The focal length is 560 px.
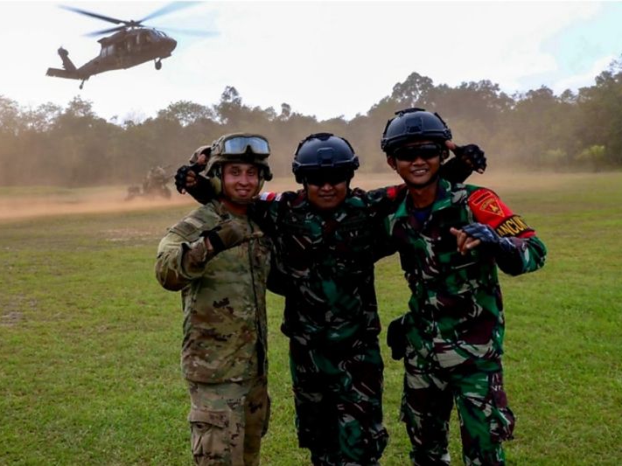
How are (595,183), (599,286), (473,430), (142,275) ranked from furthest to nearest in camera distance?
(595,183) → (142,275) → (599,286) → (473,430)

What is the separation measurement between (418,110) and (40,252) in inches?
635

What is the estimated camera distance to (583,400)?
223 inches

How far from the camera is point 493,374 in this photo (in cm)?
336

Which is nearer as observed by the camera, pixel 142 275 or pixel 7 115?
pixel 142 275

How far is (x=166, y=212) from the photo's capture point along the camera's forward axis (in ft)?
103

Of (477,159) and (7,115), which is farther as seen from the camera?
(7,115)

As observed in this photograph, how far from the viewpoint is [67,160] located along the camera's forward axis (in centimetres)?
5842

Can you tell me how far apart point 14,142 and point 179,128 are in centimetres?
2230

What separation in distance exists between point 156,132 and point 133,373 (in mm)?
68098

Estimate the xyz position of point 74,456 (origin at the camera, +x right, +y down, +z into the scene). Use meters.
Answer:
(-2.04, 1.93, 4.86)

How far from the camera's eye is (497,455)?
3.25 meters

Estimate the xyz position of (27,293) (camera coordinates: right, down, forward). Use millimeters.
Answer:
(-5742, 1223, 11403)

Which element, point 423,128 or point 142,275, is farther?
point 142,275

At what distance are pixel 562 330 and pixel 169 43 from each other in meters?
25.7

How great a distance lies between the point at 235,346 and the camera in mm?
3462

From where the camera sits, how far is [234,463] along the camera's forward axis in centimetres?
333

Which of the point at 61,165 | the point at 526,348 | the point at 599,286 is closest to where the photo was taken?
the point at 526,348

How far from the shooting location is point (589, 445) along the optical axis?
4.82 m

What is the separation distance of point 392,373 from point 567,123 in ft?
236

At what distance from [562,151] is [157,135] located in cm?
5024

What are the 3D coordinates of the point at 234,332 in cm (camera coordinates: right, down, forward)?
(-47, 62, 347)

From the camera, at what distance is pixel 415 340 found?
3554 millimetres
